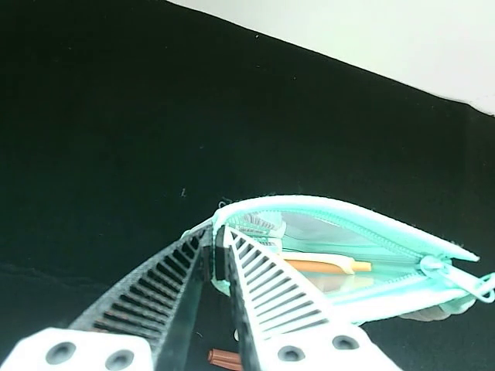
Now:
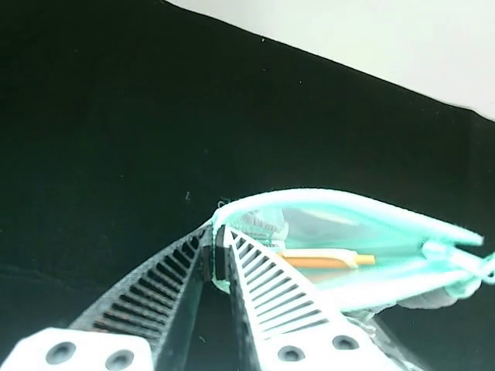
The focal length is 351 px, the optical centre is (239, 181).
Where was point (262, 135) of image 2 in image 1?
[257, 131]
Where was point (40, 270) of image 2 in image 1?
[36, 268]
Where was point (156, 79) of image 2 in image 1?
[150, 76]
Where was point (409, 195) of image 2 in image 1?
[405, 190]
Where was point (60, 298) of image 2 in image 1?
[57, 296]
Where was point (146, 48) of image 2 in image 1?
[140, 45]
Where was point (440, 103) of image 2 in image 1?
[435, 97]
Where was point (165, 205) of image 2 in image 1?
[161, 202]
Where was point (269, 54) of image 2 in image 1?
[263, 50]
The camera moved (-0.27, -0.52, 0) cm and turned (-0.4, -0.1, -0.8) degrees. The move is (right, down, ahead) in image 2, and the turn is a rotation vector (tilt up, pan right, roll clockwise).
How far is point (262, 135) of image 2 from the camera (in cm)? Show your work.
In image 1: (257, 131)
Lens distortion: small
Without the rotation = (257, 131) rotated by (0.4, 0.1, 0.8) degrees = (258, 129)
Shift in y = 129 - 135 = -6 px, too small to triangulate
Estimated depth: about 28.5 cm
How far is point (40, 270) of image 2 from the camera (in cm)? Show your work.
In image 1: (36, 268)
Lens distortion: small
Without the rotation = (36, 268) rotated by (0.4, 0.1, 0.8) degrees = (36, 262)
Shift in y = 262 - 270 = -8 px, too small to triangulate
Estimated depth: about 24.4 cm
